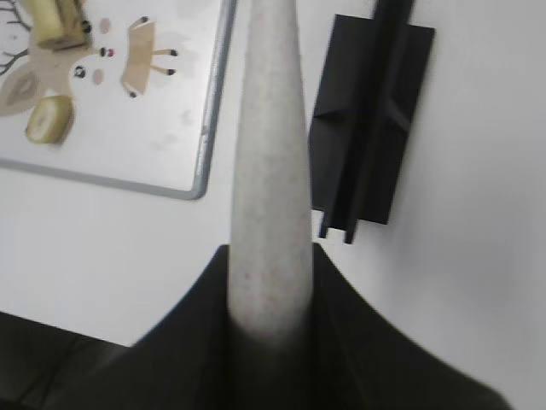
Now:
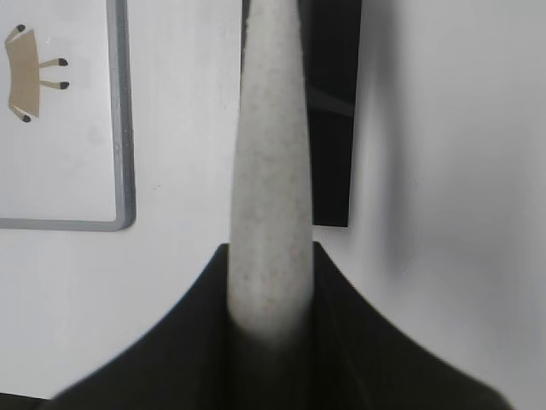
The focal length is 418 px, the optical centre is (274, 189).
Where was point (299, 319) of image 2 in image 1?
on the gripper
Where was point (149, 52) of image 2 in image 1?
[246, 56]
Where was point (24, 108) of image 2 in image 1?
[133, 86]
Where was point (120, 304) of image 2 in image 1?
[181, 263]
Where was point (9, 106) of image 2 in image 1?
[121, 82]
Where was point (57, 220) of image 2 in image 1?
[142, 183]
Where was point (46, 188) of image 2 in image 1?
[138, 154]
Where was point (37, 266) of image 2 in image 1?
[116, 220]
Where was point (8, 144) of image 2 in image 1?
[113, 113]
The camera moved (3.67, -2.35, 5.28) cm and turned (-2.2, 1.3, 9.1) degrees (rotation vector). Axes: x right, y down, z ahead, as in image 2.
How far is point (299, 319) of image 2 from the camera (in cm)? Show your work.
Same point in image 1: it moves with the camera, so can't triangulate
Estimated depth ≈ 8.2 cm
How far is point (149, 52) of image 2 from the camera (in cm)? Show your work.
Same point in image 1: (246, 56)
Lens distortion: small
With the camera's turn undone = (246, 56) rotated by (2.2, -1.3, -9.1) degrees = (214, 45)
Shift in x = 214 − 149 = 65 px
Pixels from centre = 214 − 274 = -60 px
Depth = (focal length × move right − pixels from centre × move ahead) / shift = (418 × 3.67 − (-60) × 5.28) / 65 = (1534.06 − (-316.8)) / 65 = 1850.86 / 65 = 28.5 cm
